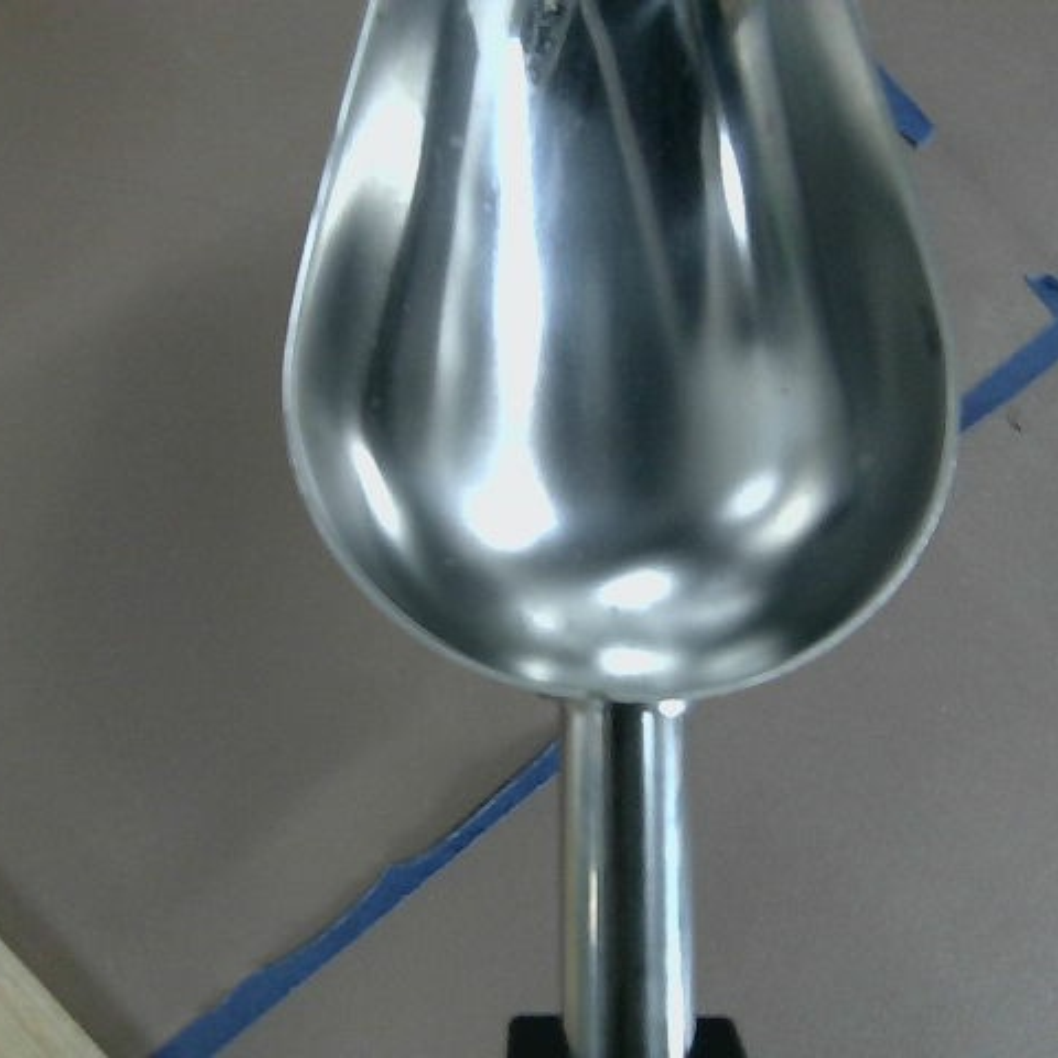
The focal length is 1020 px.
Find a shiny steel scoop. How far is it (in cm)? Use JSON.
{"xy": [620, 331], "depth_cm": 16.2}
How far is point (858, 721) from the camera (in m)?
0.287
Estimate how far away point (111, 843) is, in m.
0.267
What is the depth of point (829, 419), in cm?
16.2
